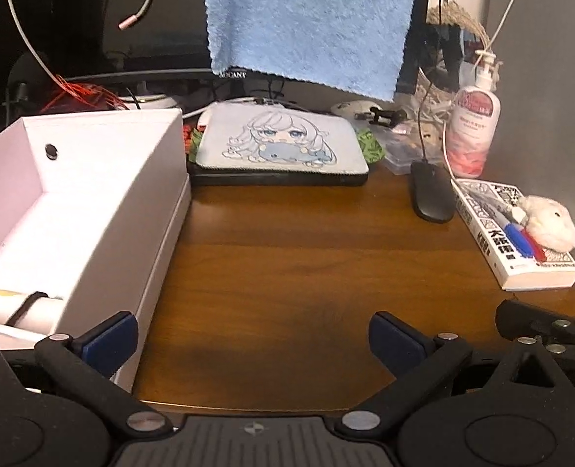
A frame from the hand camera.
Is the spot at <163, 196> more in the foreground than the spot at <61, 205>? Yes.
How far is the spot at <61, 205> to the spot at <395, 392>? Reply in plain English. Approximately 43.0 cm.
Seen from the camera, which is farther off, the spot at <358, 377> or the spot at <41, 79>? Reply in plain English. Probably the spot at <41, 79>.
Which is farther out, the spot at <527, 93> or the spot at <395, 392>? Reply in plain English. That would be the spot at <527, 93>.
